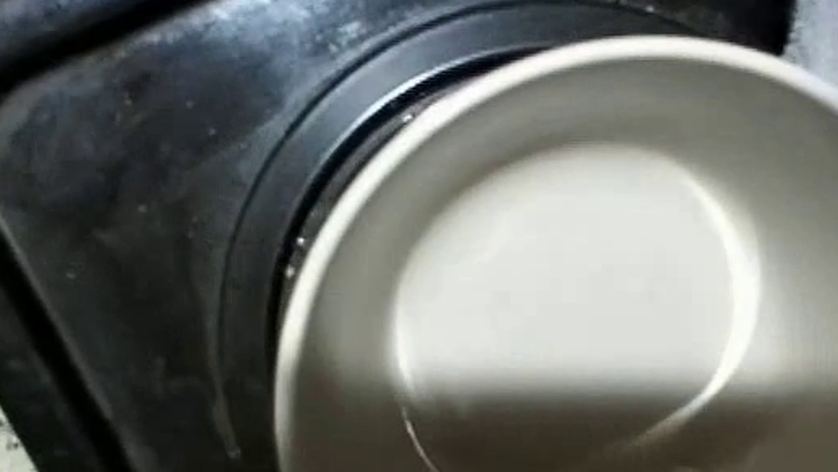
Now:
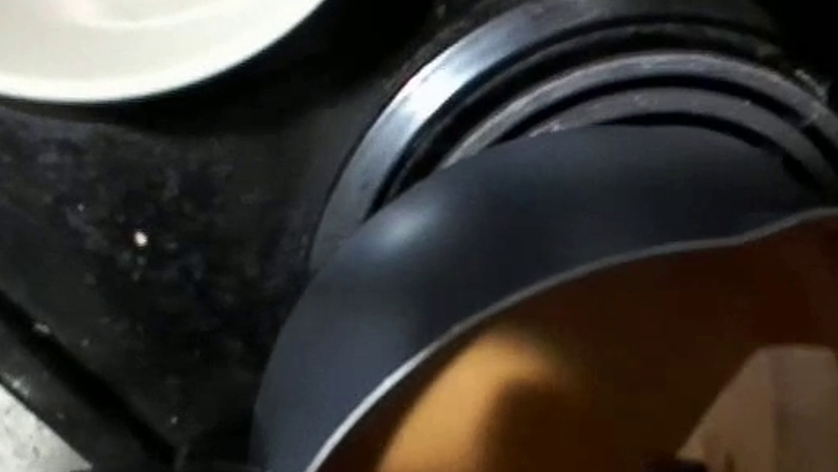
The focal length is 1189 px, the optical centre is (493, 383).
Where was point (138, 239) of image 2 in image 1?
out of view
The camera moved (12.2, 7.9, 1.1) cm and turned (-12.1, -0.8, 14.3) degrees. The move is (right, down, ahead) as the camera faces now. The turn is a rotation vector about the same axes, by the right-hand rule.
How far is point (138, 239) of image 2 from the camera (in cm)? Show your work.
Same point in image 1: out of view, so can't triangulate
Depth by eye ≈ 37.4 cm
